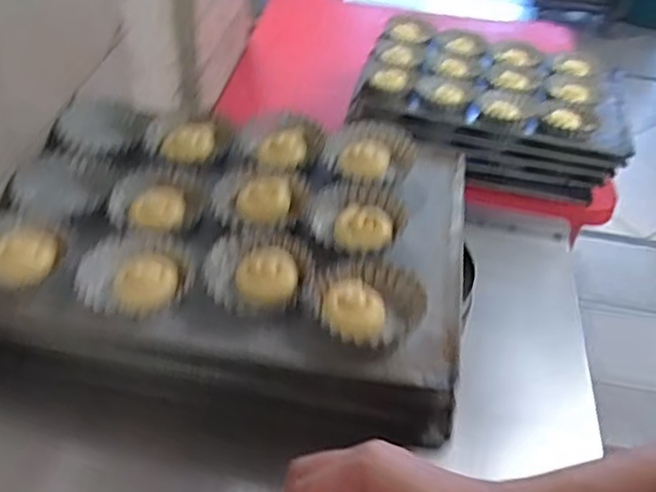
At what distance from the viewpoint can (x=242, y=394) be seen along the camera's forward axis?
2.041 feet

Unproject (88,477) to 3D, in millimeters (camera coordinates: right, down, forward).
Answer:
(-240, 231, 662)

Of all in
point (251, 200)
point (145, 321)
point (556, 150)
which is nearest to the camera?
point (145, 321)

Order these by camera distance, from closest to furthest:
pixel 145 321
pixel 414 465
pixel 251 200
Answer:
1. pixel 414 465
2. pixel 145 321
3. pixel 251 200

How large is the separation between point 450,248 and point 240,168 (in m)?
0.24

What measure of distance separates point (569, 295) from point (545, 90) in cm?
52.5

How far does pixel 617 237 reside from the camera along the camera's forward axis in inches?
94.44

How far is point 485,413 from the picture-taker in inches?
27.53

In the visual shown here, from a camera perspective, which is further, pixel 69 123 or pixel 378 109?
pixel 378 109

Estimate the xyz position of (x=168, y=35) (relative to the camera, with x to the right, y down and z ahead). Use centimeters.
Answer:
(-25.8, -34.0, 107.5)

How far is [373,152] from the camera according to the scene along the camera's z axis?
75.5 centimetres

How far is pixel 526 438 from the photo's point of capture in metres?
0.70

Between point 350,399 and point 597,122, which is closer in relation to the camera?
point 350,399

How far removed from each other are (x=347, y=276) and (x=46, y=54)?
457mm

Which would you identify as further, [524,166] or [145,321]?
[524,166]

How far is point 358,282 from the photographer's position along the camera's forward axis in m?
0.61

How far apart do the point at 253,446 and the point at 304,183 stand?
281 mm

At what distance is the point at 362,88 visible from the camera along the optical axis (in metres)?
1.18

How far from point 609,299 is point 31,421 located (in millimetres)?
1849

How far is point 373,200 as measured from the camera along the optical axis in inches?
27.46

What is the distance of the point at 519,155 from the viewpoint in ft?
3.79

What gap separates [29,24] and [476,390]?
636 millimetres

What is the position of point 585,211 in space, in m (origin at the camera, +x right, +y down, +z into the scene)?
(0.458, -0.061, 1.219)
